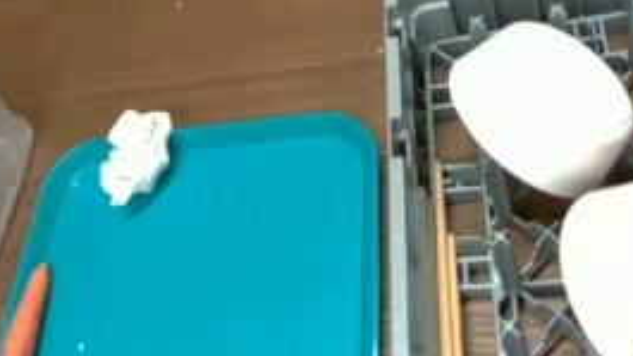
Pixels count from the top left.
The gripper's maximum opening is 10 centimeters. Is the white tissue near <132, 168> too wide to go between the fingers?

No.

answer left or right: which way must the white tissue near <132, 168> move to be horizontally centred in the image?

Right.

